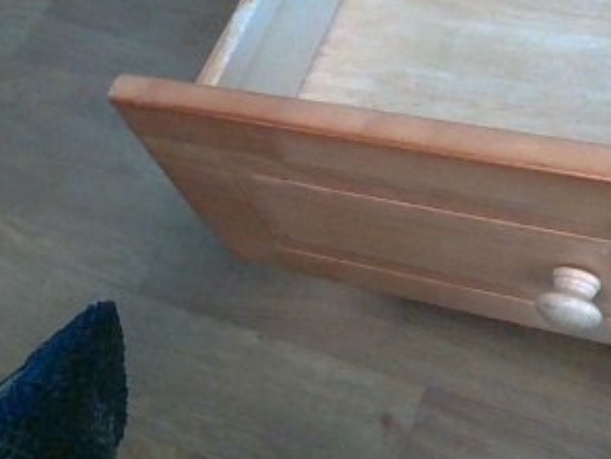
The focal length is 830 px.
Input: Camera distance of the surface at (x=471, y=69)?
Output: It's roughly 42.0 cm from the lens.
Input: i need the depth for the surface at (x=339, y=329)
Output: The surface at (x=339, y=329) sits about 71.1 cm away.
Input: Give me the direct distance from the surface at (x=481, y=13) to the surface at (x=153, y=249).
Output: I'd say 46.5 cm.
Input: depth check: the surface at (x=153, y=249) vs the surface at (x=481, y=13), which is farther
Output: The surface at (x=153, y=249) is further away.
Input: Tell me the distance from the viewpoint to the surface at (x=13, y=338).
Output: It's about 80.4 cm away.
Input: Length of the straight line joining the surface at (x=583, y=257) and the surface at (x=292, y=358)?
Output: Close to 43.6 cm.
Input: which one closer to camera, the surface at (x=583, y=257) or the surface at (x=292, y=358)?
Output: The surface at (x=583, y=257), I think.
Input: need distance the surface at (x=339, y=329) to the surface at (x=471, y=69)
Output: Just about 34.1 cm.
